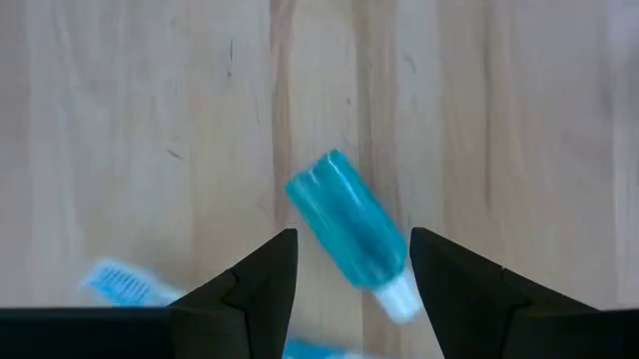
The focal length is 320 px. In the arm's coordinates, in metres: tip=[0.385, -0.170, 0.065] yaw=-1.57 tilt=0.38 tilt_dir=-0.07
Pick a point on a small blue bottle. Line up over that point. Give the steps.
Small blue bottle: pixel (352, 231)
Going straight down, the gripper lands at: (341, 225)
Error right in the picture ≈ 0.006 m
Error up in the picture ≈ -0.003 m
Picture right, in the arm's axes = (cos(yaw), sin(yaw)) = (cos(-1.57), sin(-1.57)) = (0.001, -1.000)
Picture up, in the arm's axes = (-sin(yaw), cos(yaw)) = (1.000, 0.001)
Move = error right * picture right + error up * picture up = 0.006 * (0.001, -1.000) + (-0.003) * (1.000, 0.001) = (-0.003, -0.006) m
New position = tip + move = (0.385, -0.170) + (-0.003, -0.006) = (0.382, -0.176) m
Length of the move = sqrt((-0.003)^2 + (-0.006)^2) = 0.007 m
Lined up before moving (within 0.02 m)? 0.007 < 0.02, so yes
